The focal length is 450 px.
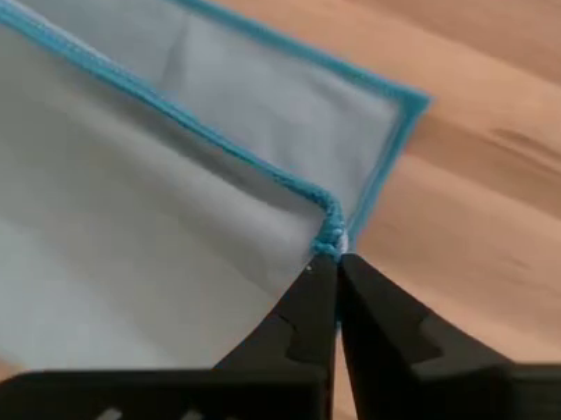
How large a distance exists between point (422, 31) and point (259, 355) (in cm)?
14.7

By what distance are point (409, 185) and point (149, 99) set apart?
0.110m

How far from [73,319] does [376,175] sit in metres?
0.143

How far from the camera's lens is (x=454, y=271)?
0.171 meters

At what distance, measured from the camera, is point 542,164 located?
0.163 m

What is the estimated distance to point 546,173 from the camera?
0.163 metres

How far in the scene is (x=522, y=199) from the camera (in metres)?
0.165

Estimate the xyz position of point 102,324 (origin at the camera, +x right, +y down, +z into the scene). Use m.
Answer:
(-0.076, 0.049, 0.197)

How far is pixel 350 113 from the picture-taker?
173 mm

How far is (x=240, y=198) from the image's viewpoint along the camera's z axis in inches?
7.19

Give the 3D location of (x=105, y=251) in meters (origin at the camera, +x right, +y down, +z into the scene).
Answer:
(-0.074, 0.017, 0.194)

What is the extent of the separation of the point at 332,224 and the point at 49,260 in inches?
4.87

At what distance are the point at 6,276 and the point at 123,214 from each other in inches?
2.47

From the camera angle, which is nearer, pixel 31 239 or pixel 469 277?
pixel 469 277

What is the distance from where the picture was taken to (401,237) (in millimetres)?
173

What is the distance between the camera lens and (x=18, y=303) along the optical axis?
0.203 metres

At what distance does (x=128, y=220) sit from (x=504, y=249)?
150mm

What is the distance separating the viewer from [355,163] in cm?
17.4

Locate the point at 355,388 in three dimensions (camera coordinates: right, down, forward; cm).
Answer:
(1.5, 3.5, 8.8)

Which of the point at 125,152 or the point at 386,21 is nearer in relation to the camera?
the point at 386,21
